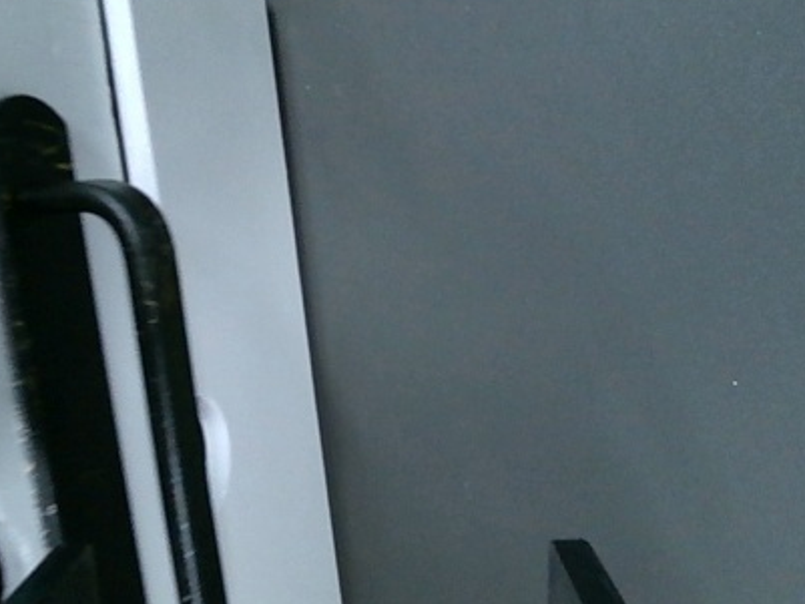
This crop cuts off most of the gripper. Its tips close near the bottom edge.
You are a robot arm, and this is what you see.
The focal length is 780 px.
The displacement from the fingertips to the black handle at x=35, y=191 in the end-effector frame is 6.9 centimetres left, 8.6 centimetres up and 2.4 centimetres forward.
